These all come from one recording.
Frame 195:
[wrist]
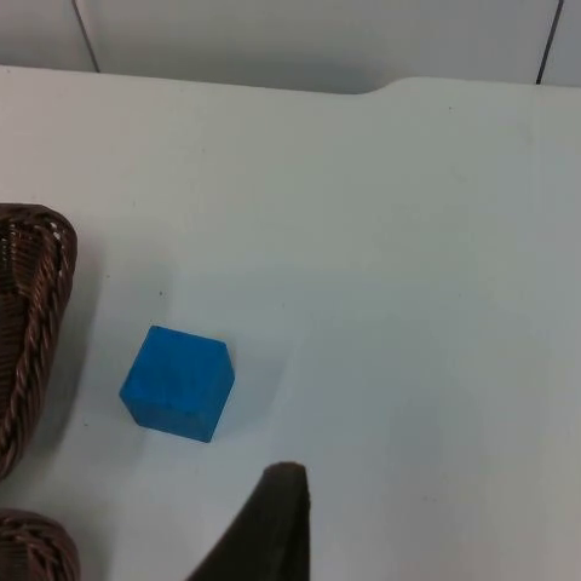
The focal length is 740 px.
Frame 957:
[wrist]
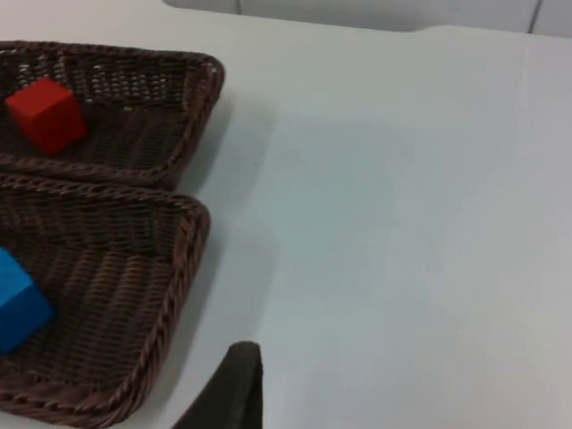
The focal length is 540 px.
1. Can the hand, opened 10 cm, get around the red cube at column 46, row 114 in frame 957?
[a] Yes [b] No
[a] Yes
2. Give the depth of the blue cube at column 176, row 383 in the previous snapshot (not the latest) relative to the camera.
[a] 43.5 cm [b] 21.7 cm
[a] 43.5 cm
